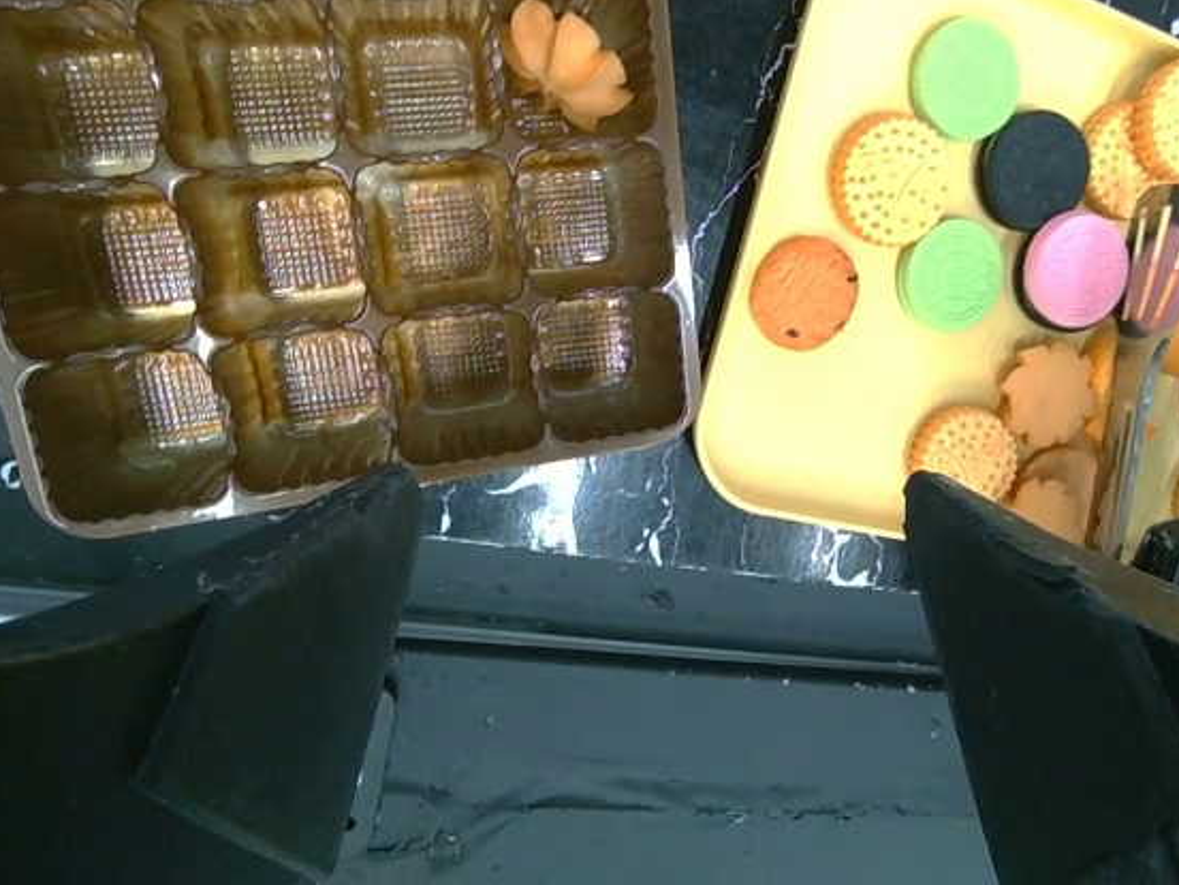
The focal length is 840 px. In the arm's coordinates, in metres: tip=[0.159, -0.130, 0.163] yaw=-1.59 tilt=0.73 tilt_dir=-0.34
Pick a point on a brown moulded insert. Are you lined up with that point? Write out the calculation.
Brown moulded insert: pixel (131, 441)
Spot straight below the gripper: (563, 371)
Offset right in the image: about -0.130 m
Offset up in the image: about -0.019 m
Image right, in the arm's axes = (cos(yaw), sin(yaw)) = (cos(-1.59), sin(-1.59)) = (-0.019, -1.000)
Image up, in the arm's axes = (-sin(yaw), cos(yaw)) = (1.000, -0.019)
Move = offset right * image right + offset up * image up = -0.130 * (-0.019, -1.000) + (-0.019) * (1.000, -0.019) = (-0.017, 0.130) m
Target = tip + move = (0.159, -0.130) + (-0.017, 0.130) = (0.142, 0.000) m
Distance to move = sqrt((-0.017)^2 + 0.130^2) = 0.131 m
Lined up (within 0.02 m)? 0.131 >= 0.02, so no
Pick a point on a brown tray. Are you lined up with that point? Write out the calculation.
Brown tray: pixel (302, 253)
Spot straight below the gripper: (563, 371)
Offset right in the image: about -0.079 m
Offset up in the image: about 0.036 m
Image right, in the arm's axes = (cos(yaw), sin(yaw)) = (cos(-1.59), sin(-1.59)) = (-0.019, -1.000)
Image up, in the arm's axes = (-sin(yaw), cos(yaw)) = (1.000, -0.019)
Move = offset right * image right + offset up * image up = -0.079 * (-0.019, -1.000) + 0.036 * (1.000, -0.019) = (0.038, 0.078) m
Target = tip + move = (0.159, -0.130) + (0.038, 0.078) = (0.197, -0.052) m
Distance to move = sqrt(0.038^2 + 0.078^2) = 0.087 m
Lined up (within 0.02 m)? 0.087 >= 0.02, so no
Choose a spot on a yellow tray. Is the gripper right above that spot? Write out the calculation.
Yellow tray: pixel (799, 435)
Spot straight below the gripper: (563, 371)
Offset right in the image: about 0.097 m
Offset up in the image: about -0.033 m
Image right, in the arm's axes = (cos(yaw), sin(yaw)) = (cos(-1.59), sin(-1.59)) = (-0.019, -1.000)
Image up, in the arm's axes = (-sin(yaw), cos(yaw)) = (1.000, -0.019)
Move = offset right * image right + offset up * image up = 0.097 * (-0.019, -1.000) + (-0.033) * (1.000, -0.019) = (-0.035, -0.096) m
Target = tip + move = (0.159, -0.130) + (-0.035, -0.096) = (0.124, -0.226) m
Distance to move = sqrt((-0.035)^2 + (-0.096)^2) = 0.102 m
Lined up (within 0.02 m)? 0.102 >= 0.02, so no
